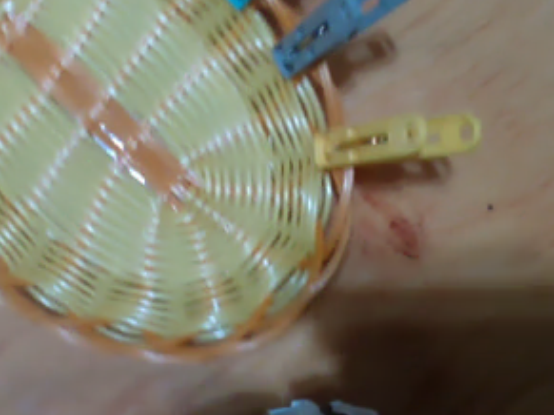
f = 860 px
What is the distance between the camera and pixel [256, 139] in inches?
12.9 inches
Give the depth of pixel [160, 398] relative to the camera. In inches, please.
13.2 inches
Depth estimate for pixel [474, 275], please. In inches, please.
13.7 inches
